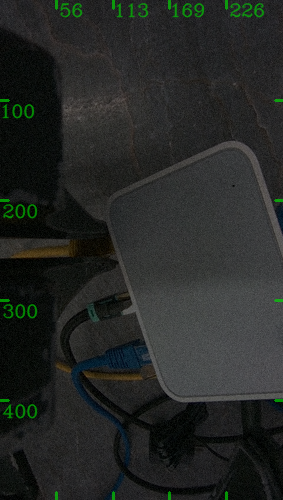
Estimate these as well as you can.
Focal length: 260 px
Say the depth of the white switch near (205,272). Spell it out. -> One hundred three millimetres
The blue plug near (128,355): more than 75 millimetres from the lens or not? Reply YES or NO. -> YES
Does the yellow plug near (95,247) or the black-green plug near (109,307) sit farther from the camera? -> The black-green plug
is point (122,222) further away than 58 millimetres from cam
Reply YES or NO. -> YES
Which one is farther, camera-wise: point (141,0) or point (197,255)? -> Point (141,0)
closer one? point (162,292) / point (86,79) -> Point (162,292)
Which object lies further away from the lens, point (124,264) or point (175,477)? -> Point (175,477)
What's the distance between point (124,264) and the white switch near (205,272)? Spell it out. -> Thirty-seven millimetres
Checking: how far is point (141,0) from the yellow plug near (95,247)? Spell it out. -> One hundred sixty-eight millimetres
